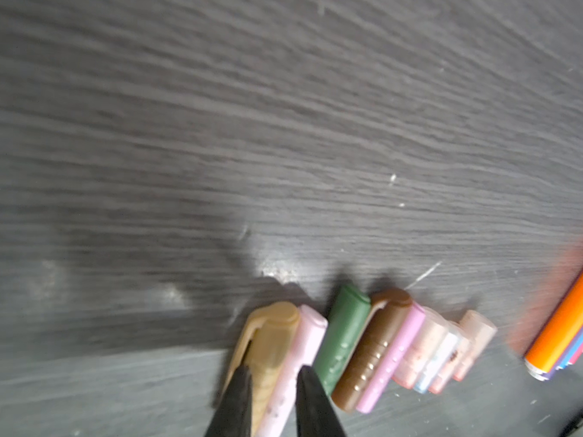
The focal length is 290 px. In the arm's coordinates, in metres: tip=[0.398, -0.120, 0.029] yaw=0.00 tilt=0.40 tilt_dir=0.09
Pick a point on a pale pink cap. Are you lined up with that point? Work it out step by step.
Pale pink cap: pixel (300, 353)
Spot straight below the gripper: (263, 373)
Offset right in the image ~ 0.014 m
Offset up in the image ~ 0.004 m
Image right, in the arm's axes = (cos(yaw), sin(yaw)) = (cos(0.00), sin(0.00)) = (1.000, 0.000)
Image up, in the arm's axes = (-sin(yaw), cos(yaw)) = (0.000, 1.000)
Move = offset right * image right + offset up * image up = 0.014 * (1.000, 0.000) + 0.004 * (0.000, 1.000) = (0.014, 0.004) m
Target = tip + move = (0.398, -0.120) + (0.014, 0.004) = (0.412, -0.116) m
Distance to move = sqrt(0.014**2 + 0.004**2) = 0.015 m
Lined up (within 0.02 m)? 0.015 < 0.02, so yes
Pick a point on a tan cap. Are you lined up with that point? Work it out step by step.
Tan cap: pixel (271, 330)
Spot straight below the gripper: (263, 373)
Offset right in the image ~ 0.004 m
Offset up in the image ~ 0.015 m
Image right, in the arm's axes = (cos(yaw), sin(yaw)) = (cos(0.00), sin(0.00)) = (1.000, 0.000)
Image up, in the arm's axes = (-sin(yaw), cos(yaw)) = (0.000, 1.000)
Move = offset right * image right + offset up * image up = 0.004 * (1.000, 0.000) + 0.015 * (0.000, 1.000) = (0.004, 0.015) m
Target = tip + move = (0.398, -0.120) + (0.004, 0.015) = (0.402, -0.105) m
Distance to move = sqrt(0.004**2 + 0.015**2) = 0.016 m
Lined up (within 0.02 m)? 0.016 < 0.02, so yes
